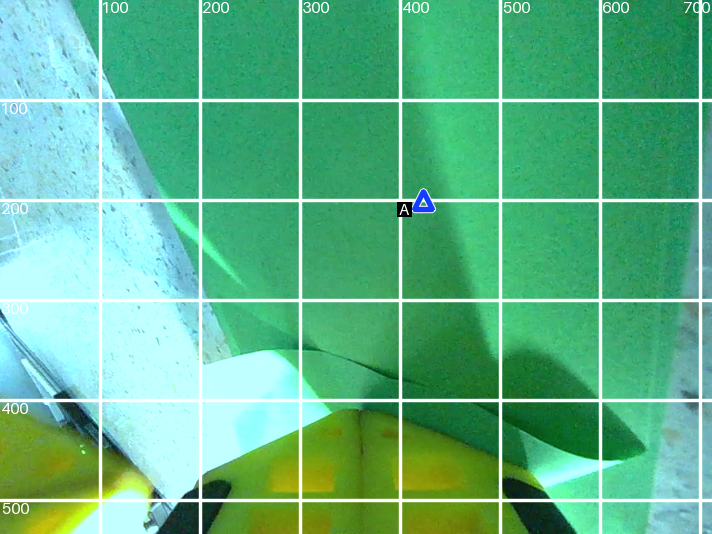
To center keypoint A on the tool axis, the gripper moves 0.8 centimeters to the right and 5.5 centimeters up.
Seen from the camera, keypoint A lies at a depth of 5.9 centimeters.
